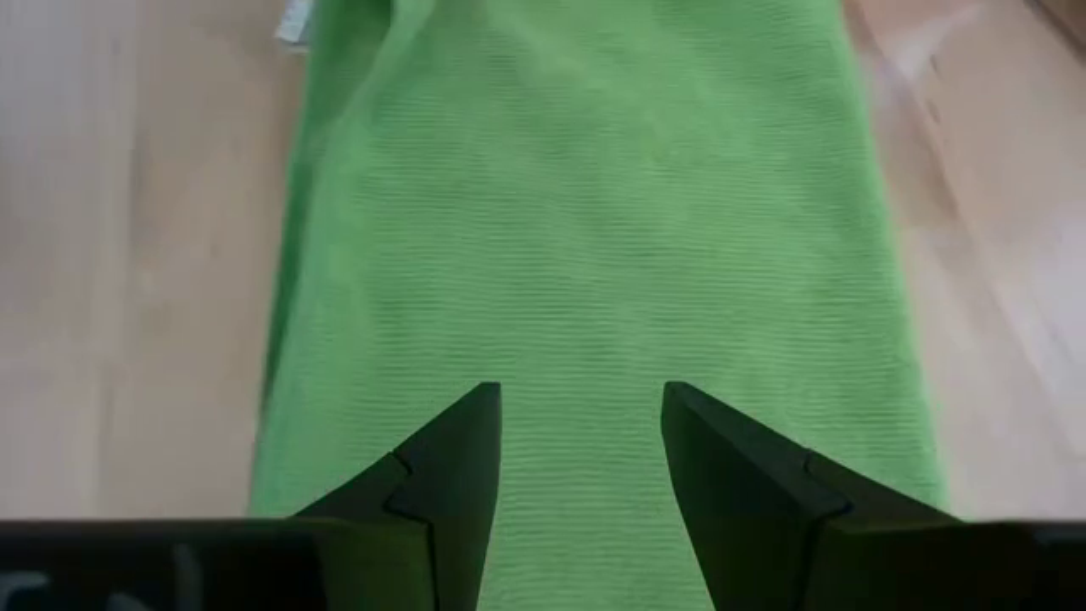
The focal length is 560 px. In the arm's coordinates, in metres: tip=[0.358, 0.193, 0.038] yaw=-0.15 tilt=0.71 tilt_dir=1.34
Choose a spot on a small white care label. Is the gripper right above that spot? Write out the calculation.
Small white care label: pixel (292, 33)
Going straight down, the gripper lands at: (565, 437)
Gap right in the image: about -0.097 m
Gap up in the image: about 0.143 m
Image right, in the arm's axes = (cos(yaw), sin(yaw)) = (cos(-0.15), sin(-0.15)) = (0.989, -0.149)
Image up, in the arm's axes = (-sin(yaw), cos(yaw)) = (0.149, 0.989)
Move = gap right * image right + gap up * image up = -0.097 * (0.989, -0.149) + 0.143 * (0.149, 0.989) = (-0.075, 0.156) m
New position = tip + move = (0.358, 0.193) + (-0.075, 0.156) = (0.283, 0.349) m
Length of the move = sqrt((-0.075)^2 + 0.156^2) = 0.173 m
Lined up (within 0.02 m)? 0.173 >= 0.02, so no
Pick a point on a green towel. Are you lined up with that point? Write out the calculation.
Green towel: pixel (586, 211)
Going straight down, the gripper lands at: (565, 437)
Gap right in the image: about 0.008 m
Gap up in the image: about 0.075 m
Image right, in the arm's axes = (cos(yaw), sin(yaw)) = (cos(-0.15), sin(-0.15)) = (0.989, -0.149)
Image up, in the arm's axes = (-sin(yaw), cos(yaw)) = (0.149, 0.989)
Move = gap right * image right + gap up * image up = 0.008 * (0.989, -0.149) + 0.075 * (0.149, 0.989) = (0.019, 0.073) m
New position = tip + move = (0.358, 0.193) + (0.019, 0.073) = (0.377, 0.266) m
Length of the move = sqrt(0.019^2 + 0.073^2) = 0.075 m
Lined up (within 0.02 m)? 0.075 >= 0.02, so no
